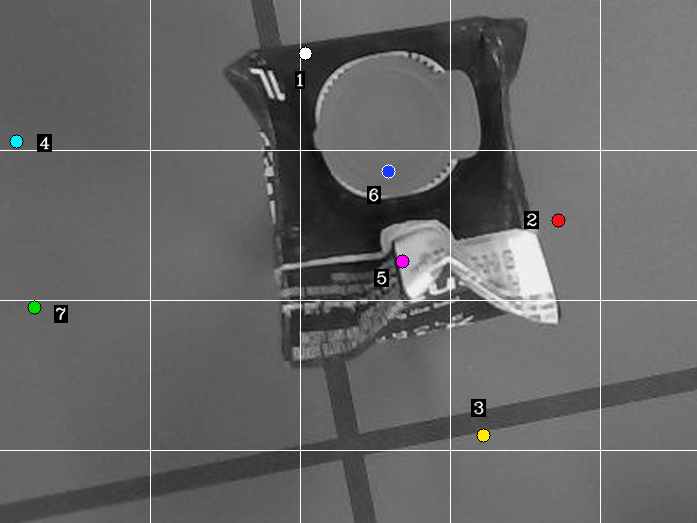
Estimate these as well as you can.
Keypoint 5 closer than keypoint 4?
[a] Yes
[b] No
a

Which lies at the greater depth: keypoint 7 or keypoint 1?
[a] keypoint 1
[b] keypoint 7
b

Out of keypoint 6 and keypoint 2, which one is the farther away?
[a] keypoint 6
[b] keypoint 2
b

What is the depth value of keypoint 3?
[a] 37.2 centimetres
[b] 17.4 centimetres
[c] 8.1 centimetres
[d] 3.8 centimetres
a

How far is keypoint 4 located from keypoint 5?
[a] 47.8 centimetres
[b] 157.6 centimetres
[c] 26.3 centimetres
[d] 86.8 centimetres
c

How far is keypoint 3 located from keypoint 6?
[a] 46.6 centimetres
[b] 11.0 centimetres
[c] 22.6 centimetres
c

